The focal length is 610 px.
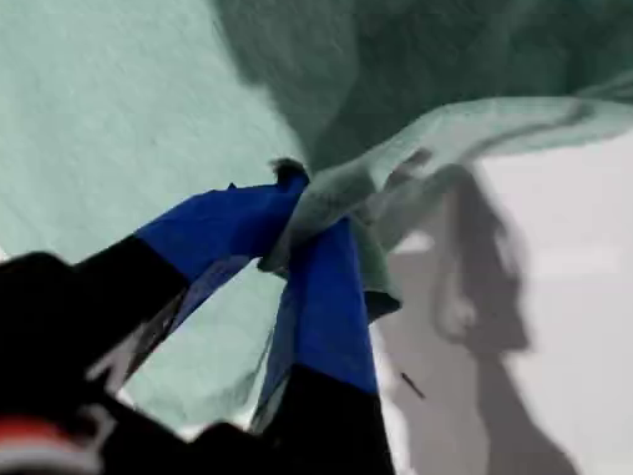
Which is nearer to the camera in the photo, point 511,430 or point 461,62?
point 461,62

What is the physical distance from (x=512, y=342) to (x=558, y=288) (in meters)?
0.033

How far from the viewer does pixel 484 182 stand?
0.711 feet

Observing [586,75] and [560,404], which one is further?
[560,404]

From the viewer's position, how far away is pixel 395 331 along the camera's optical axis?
10.53 inches

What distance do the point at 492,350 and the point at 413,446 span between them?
7.8cm

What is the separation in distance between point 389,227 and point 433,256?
2.1 centimetres

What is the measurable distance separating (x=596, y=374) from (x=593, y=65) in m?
0.125

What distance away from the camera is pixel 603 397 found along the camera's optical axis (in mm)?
251

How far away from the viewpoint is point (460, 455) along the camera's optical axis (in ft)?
0.971

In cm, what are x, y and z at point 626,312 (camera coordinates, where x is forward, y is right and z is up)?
(22.8, 11.3, -2.7)

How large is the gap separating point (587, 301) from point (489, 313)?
0.118 feet

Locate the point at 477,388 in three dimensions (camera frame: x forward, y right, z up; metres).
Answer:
(0.270, 0.070, -0.066)

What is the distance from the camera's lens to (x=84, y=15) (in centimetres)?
23.1

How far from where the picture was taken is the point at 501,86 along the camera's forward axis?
7.79 inches

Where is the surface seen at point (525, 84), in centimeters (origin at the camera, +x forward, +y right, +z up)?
(19.5, 6.6, 4.8)

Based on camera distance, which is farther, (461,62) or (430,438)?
(430,438)

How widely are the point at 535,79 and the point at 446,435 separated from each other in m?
0.173

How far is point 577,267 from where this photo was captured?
0.223 meters

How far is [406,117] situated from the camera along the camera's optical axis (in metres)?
0.212

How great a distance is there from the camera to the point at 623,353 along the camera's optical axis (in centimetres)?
23.8
